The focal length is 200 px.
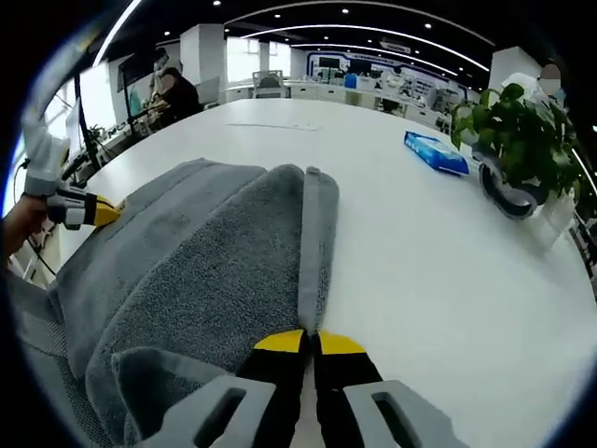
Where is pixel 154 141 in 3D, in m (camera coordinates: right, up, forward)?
(-0.537, 0.338, 0.477)

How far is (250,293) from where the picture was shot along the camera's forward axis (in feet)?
0.397

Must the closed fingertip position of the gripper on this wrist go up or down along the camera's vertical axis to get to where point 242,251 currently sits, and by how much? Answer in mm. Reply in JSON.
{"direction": "up", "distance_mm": 45}

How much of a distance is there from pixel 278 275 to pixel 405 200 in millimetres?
200

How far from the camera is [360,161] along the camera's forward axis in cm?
31.3

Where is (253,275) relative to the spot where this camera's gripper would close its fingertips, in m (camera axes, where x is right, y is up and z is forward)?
(-0.047, 0.029, 0.000)

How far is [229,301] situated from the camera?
0.115 metres

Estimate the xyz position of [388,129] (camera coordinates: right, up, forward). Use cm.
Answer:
(26.3, 34.5, 52.2)

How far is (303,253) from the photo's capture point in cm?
14.2

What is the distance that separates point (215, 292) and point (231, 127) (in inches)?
20.37

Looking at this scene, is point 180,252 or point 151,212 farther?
point 151,212

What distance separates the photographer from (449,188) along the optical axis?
281 mm

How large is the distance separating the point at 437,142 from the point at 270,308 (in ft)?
1.762

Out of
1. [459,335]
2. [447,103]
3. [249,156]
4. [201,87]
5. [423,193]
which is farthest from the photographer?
[447,103]

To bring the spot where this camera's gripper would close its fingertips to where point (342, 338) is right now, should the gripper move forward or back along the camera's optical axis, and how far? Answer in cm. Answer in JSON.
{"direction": "back", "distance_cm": 3.5}

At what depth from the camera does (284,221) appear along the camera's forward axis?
0.161 m

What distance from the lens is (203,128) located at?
49.4 cm

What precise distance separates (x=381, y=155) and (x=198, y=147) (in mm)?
395

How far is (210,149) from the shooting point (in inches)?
13.63

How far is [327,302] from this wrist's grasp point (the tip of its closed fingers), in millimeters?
13

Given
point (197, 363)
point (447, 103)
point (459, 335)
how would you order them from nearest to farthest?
point (197, 363)
point (459, 335)
point (447, 103)

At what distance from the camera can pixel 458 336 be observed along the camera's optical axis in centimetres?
11.1

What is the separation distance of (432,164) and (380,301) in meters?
0.344

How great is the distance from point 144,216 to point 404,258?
29.3cm

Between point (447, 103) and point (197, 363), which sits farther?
point (447, 103)

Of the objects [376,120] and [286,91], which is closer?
[376,120]

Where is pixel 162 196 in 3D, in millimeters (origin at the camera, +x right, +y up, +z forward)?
(-188, 53, 203)
